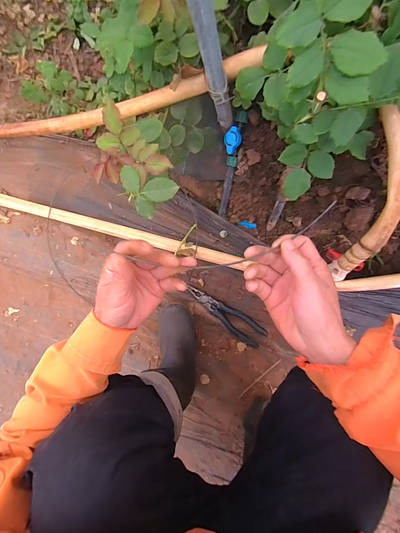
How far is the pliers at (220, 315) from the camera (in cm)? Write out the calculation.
Edges: (187, 288), (258, 345)
True size parallel to the image plane ≈ 22.4 cm
Size in pixels = √((258 - 187)² + (345 - 288)²) = 91 px
Focal length ≈ 260 px
Depth = focal length · true size / size in pixels = 260 · 22.4 / 91 = 64.0 cm
